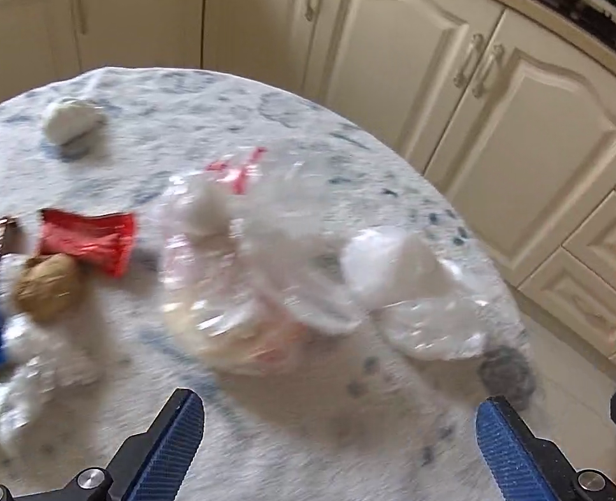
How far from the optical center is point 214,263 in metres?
0.181

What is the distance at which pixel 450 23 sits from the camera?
69.7 centimetres

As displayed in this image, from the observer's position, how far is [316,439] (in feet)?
0.596

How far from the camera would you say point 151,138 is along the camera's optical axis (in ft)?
0.941

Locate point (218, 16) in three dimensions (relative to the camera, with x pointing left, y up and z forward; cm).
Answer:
(28.0, 71.3, 102.2)

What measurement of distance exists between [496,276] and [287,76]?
0.969 meters

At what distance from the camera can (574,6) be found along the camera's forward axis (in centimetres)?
68.3

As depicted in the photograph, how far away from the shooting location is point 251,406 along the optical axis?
0.187 meters

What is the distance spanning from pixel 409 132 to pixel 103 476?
3.276ft

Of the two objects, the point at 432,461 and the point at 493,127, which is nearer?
the point at 432,461

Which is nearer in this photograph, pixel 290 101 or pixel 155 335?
pixel 155 335

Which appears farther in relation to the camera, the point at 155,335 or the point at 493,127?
the point at 493,127

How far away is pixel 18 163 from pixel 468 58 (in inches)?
32.17

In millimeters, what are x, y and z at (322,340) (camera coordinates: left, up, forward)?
(-8, -50, 213)

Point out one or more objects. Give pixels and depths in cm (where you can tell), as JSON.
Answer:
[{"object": "crumpled clear plastic bag", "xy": [267, 280]}, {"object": "white crumpled ball", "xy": [69, 119], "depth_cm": 25.9}, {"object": "red wrapper", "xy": [88, 241], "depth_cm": 21.3}]

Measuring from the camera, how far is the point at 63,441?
0.158 metres

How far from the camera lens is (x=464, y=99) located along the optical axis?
79.9 cm

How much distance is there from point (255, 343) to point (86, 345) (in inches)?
3.92
